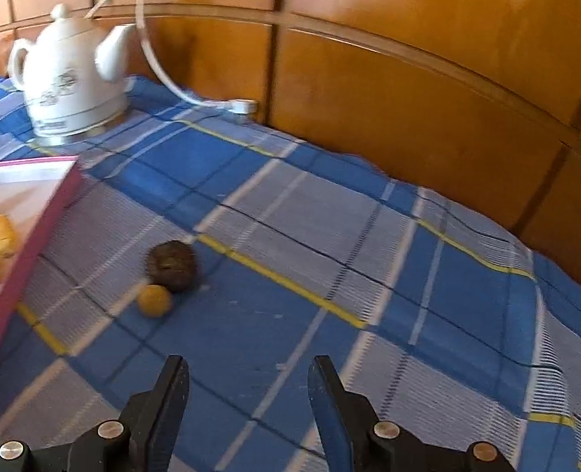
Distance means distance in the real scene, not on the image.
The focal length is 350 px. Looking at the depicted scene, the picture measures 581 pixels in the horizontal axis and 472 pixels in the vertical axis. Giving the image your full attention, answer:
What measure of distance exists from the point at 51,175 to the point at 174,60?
280mm

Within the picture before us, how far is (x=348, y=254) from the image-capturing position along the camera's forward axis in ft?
1.021

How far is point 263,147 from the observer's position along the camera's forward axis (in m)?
0.418

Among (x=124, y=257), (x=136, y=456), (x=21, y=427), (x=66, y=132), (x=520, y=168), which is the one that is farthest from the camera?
(x=66, y=132)

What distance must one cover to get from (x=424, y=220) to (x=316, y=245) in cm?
13.7

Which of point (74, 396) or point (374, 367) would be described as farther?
point (374, 367)

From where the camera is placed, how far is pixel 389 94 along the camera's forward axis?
0.381 meters

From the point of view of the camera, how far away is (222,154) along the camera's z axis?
1.292 feet

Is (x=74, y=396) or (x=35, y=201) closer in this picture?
(x=74, y=396)

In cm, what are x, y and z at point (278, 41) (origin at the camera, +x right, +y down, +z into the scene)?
(-0.9, -25.8, 40.1)

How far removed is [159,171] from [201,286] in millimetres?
161

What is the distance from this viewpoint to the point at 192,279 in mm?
253

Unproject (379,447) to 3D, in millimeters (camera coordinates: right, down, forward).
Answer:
(22, 49, 68)

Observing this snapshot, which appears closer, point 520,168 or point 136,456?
point 136,456

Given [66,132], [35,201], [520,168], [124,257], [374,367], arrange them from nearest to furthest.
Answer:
[374,367]
[124,257]
[35,201]
[520,168]
[66,132]

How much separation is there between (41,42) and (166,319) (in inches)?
16.01

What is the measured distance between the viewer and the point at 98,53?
1.125 ft

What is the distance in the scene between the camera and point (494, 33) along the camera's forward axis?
0.899 feet

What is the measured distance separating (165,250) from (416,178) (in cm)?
32.6

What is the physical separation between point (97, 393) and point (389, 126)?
41.4 cm

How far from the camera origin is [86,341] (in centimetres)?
20.7

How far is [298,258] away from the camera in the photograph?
29.9 centimetres

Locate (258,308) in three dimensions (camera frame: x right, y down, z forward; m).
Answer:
(-0.024, 0.055, 0.257)
